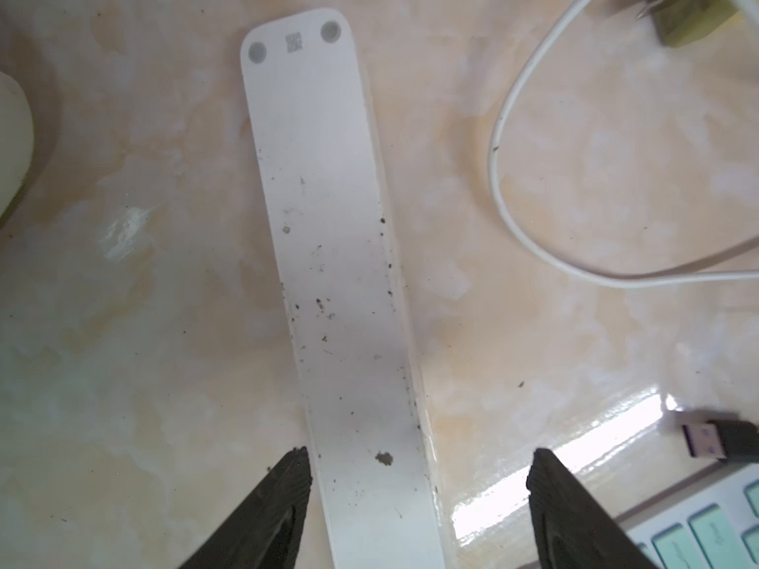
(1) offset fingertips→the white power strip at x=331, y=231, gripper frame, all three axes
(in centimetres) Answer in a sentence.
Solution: Getting the fingertips onto the white power strip requires moving 3.0 cm to the left, 5.0 cm up and 5.4 cm forward.
